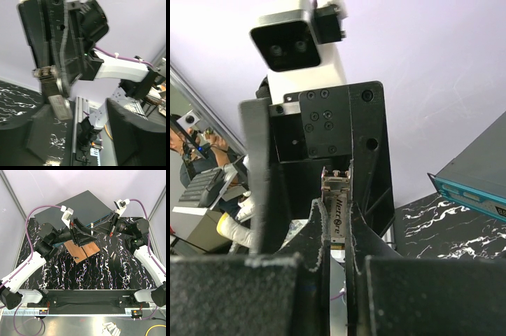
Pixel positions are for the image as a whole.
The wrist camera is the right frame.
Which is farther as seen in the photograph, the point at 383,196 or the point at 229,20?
the point at 229,20

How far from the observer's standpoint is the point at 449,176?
0.37 m

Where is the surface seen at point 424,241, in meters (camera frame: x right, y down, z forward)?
(0.227, 0.192, 0.712)

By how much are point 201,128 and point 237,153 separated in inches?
5.16

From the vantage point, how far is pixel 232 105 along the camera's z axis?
0.81 m

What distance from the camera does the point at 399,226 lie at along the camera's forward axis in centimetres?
80.8

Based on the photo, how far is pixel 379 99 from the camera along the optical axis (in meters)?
0.18

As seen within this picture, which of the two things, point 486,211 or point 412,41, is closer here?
point 486,211

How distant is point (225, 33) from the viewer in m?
0.71

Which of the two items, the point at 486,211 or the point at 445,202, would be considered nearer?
the point at 486,211

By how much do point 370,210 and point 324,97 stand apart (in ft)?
0.28

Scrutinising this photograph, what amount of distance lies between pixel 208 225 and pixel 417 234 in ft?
8.06

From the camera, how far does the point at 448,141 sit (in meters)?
0.79

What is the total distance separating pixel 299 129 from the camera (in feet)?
0.70

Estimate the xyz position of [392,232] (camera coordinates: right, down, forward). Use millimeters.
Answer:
(160, 189, 805)

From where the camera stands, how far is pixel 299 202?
222mm

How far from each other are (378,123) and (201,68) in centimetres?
75.8

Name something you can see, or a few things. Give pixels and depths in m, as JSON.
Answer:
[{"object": "module", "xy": [337, 210], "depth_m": 0.137}]
